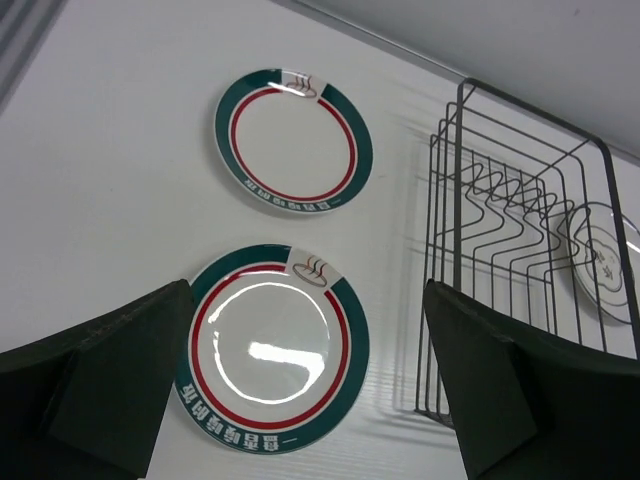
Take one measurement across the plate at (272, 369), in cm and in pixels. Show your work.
Physical span ≈ 20.0 cm
Edge pixels: (257, 453), (292, 248)
Span in the image = √((292 − 257)² + (453 − 248)²) = 208 px
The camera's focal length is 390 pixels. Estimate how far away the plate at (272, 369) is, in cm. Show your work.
Distance = focal length × physical span ÷ span in the image = 390 × 20.0 ÷ 208 = 37.5 cm
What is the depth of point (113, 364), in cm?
9.3
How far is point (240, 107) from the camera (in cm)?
46.8
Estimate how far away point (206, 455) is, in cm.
34.6
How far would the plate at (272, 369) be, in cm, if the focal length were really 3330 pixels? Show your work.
Distance = focal length × physical span ÷ span in the image = 3330 × 20.0 ÷ 208 = 320.2 cm
